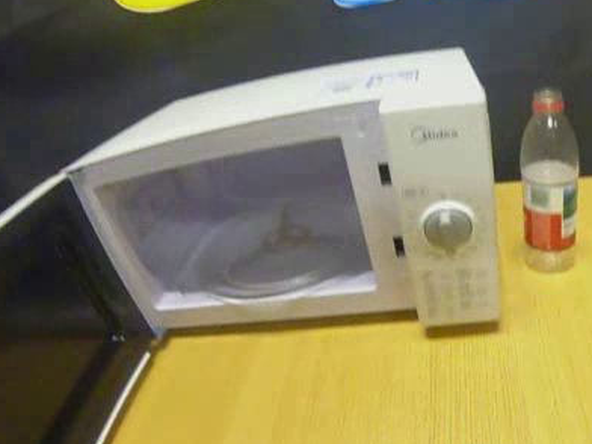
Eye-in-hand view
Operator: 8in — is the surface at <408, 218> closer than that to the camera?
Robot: no
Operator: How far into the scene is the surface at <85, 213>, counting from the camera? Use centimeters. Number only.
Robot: 46.1
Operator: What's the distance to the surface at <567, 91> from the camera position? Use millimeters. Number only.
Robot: 672
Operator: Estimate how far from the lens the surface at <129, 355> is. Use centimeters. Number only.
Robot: 48.9
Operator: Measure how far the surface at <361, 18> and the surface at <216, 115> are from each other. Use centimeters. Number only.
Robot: 40.2
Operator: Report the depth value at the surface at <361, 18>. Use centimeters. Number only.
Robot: 72.4
